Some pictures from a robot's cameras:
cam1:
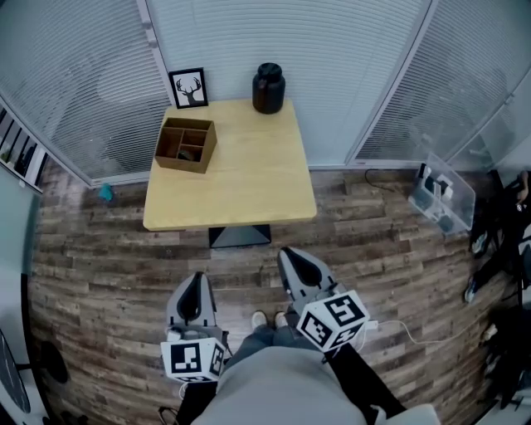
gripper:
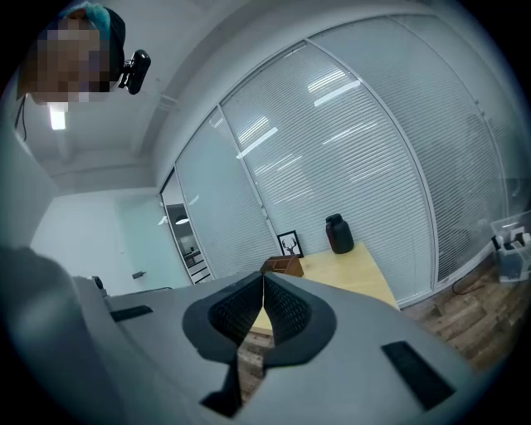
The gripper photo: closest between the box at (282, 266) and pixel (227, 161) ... the box at (282, 266)
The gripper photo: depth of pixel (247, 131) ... 973 mm
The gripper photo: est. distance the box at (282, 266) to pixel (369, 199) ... 666 mm
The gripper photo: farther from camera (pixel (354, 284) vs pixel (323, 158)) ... pixel (323, 158)
